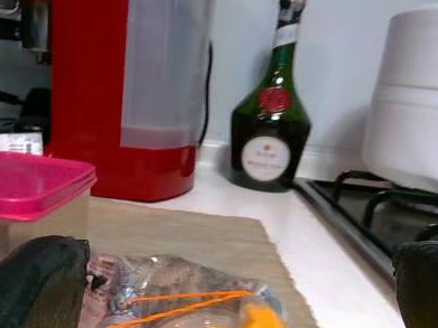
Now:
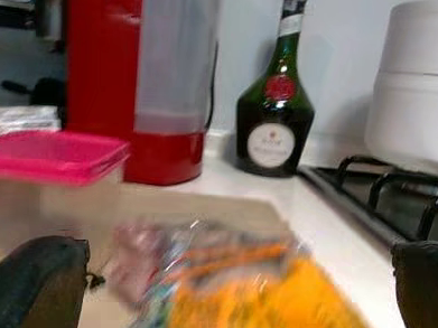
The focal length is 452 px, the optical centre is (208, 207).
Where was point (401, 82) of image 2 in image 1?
[400, 95]
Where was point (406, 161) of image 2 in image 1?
[403, 178]
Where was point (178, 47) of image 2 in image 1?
[166, 59]
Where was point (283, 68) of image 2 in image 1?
[279, 80]
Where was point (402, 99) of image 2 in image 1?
[400, 113]
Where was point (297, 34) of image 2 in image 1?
[293, 44]
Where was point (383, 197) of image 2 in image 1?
[379, 215]
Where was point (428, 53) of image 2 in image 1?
[427, 66]
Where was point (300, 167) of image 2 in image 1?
[297, 180]
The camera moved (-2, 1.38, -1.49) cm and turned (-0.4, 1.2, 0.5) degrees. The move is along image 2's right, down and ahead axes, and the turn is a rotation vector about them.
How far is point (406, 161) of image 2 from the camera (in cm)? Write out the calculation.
Match in image 1: (403, 178)
Lens distortion: small
With the camera's turn undone = (403, 178) rotated by (0.4, -1.2, -0.5) degrees = (392, 173)
Parallax in x = 392 − 406 = -14 px
Pixels from centre = 392 − 208 = 184 px
Depth = (focal length × move right − pixels from centre × move ahead) ÷ parallax = (452 × (-2) − 184 × (-1.49)) ÷ (-14) = (-904 − (-274.16)) ÷ (-14) = -629.84 ÷ (-14) = 45.0 cm
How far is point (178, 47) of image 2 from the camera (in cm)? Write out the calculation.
Match in image 1: (166, 59)
Lens distortion: small
With the camera's turn undone = (166, 59) rotated by (0.4, -1.2, -0.5) degrees = (155, 56)
Parallax in x = 155 − 178 = -23 px
Pixels from centre = 155 − 208 = -53 px
Depth = (focal length × move right − pixels from centre × move ahead) ÷ parallax = (452 × (-2) − (-53) × (-1.49)) ÷ (-23) = (-904 − 78.97) ÷ (-23) = -982.97 ÷ (-23) = 42.7 cm
